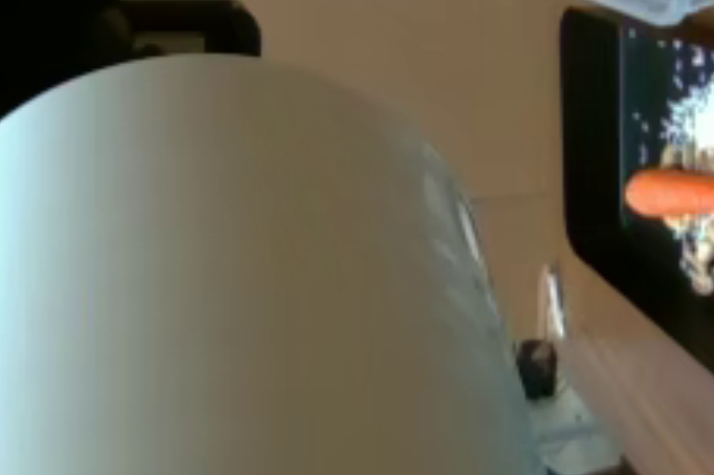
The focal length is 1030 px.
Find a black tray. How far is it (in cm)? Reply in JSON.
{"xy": [621, 58], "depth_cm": 70.4}
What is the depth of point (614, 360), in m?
0.822
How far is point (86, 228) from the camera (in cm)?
8.9
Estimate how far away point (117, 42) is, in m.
0.161
